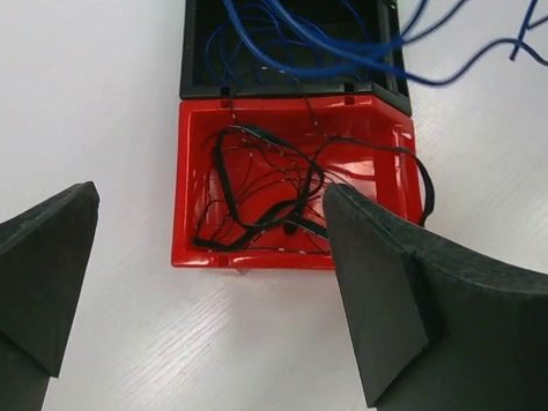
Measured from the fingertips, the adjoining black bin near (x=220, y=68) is 28.4 cm away.
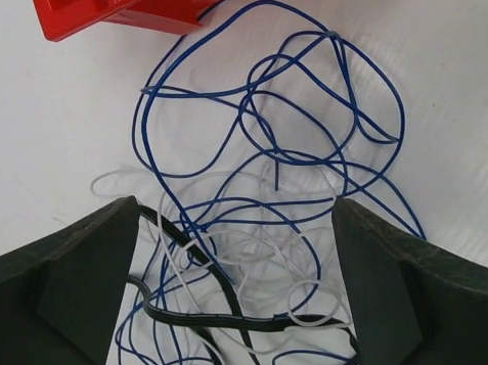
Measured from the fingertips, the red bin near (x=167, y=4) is 10.8 cm away.
